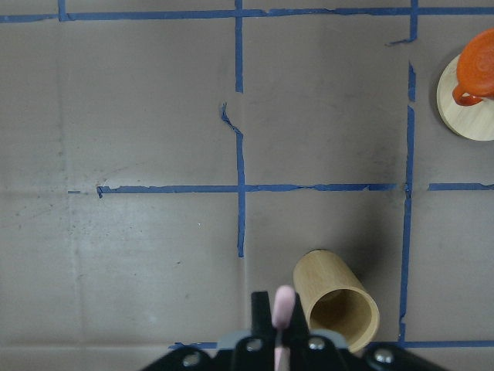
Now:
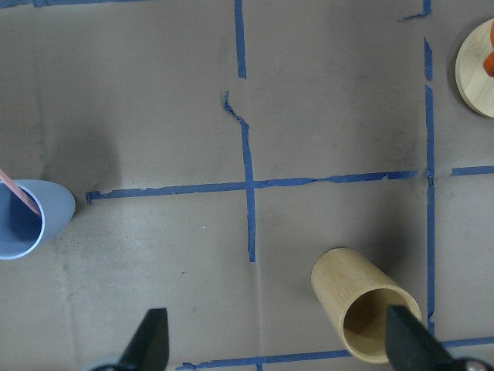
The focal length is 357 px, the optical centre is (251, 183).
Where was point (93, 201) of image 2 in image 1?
[102, 194]
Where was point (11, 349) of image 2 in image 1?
[27, 319]
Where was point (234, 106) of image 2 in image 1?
[230, 117]
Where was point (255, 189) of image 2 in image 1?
[246, 193]
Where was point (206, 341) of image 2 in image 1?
[196, 324]
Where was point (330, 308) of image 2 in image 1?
[303, 303]
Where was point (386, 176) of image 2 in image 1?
[366, 187]
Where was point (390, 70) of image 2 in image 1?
[375, 90]
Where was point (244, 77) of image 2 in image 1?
[240, 91]
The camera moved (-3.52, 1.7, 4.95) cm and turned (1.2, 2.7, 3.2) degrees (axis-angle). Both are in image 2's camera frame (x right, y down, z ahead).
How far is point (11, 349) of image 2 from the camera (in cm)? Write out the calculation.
In image 1: (27, 319)
Lens distortion: small
Without the rotation = (27, 319) rotated by (-1.2, -2.7, -3.2) degrees = (9, 345)
Shift in y = 345 - 349 = -4 px, too small to triangulate
Depth by eye ≈ 46.8 cm
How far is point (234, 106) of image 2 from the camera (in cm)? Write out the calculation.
In image 1: (230, 117)
Lens distortion: small
Without the rotation = (230, 117) rotated by (-1.2, -2.7, -3.2) degrees = (210, 126)
Shift in x = 210 - 234 = -24 px
Pixels from centre = 210 - 251 = -41 px
Depth = (focal length · move right - pixels from centre · move ahead) / shift = (357 · (-3.52) - (-41) · 4.95) / (-24) = (-1256.64 - (-202.95)) / (-24) = -1053.69 / (-24) = 43.9 cm
